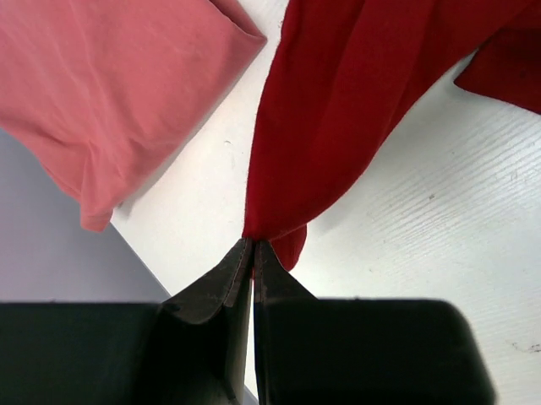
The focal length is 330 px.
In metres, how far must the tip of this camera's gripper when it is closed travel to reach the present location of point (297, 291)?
0.064

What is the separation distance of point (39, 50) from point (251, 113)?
0.193 metres

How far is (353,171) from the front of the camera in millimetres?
192

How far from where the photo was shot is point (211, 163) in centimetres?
28.8

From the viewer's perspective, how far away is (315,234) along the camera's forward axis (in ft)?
0.882

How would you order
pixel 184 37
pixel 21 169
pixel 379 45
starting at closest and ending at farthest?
1. pixel 379 45
2. pixel 184 37
3. pixel 21 169

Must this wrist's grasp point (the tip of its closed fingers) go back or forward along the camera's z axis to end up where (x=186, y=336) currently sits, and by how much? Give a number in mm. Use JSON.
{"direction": "back", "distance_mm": 111}

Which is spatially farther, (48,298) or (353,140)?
(48,298)

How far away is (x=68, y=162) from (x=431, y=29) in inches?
12.89

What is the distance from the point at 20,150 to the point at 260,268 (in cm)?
44.1

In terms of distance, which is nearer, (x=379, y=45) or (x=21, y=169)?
(x=379, y=45)

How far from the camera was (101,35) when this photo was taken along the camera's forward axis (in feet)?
0.765

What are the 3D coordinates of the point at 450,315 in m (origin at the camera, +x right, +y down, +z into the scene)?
(0.020, 0.012, 0.035)

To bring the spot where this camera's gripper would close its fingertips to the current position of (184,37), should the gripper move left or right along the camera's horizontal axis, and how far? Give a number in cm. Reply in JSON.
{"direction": "left", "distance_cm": 5.0}

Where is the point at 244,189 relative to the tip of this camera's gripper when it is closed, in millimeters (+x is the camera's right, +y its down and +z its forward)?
(-13, -32, 133)

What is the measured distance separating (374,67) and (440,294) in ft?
0.552

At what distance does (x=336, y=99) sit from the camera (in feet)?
0.634

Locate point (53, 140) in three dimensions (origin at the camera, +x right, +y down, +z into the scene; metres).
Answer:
(-0.211, -0.066, 0.323)

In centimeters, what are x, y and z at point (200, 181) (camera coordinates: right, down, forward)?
(-6.0, -2.3, 30.0)

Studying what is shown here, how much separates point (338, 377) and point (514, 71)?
0.679 ft

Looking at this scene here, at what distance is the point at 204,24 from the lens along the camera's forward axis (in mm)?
212

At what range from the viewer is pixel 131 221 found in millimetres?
366

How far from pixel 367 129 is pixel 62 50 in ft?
0.809

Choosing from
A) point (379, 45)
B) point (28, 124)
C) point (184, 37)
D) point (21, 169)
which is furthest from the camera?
point (21, 169)

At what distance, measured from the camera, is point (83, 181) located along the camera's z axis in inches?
12.36

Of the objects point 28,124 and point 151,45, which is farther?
point 28,124

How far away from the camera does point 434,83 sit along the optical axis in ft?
0.610
